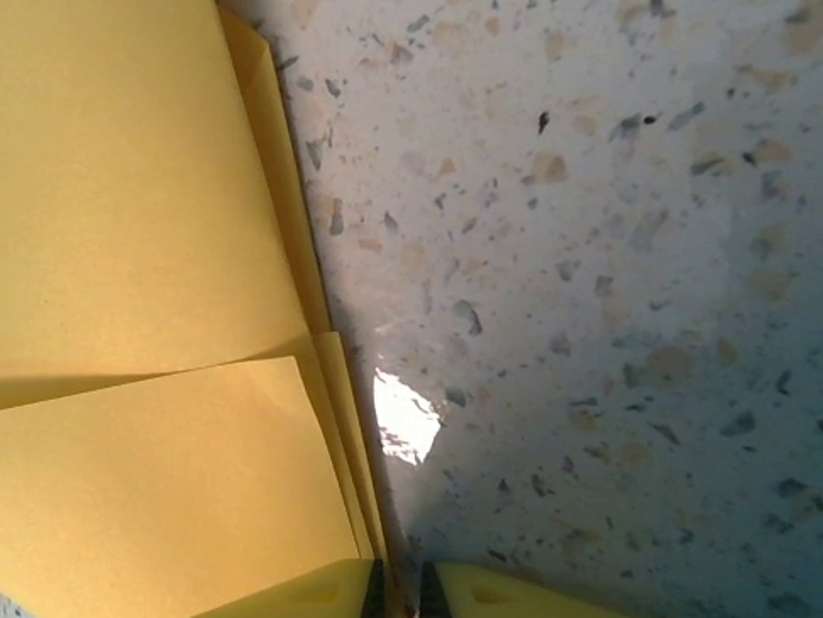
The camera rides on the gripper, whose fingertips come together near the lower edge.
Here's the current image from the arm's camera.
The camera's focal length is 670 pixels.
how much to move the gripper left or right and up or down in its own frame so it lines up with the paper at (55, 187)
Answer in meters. left by 0.049m; up by 0.051m
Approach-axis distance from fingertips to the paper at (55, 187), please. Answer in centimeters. 2.5cm
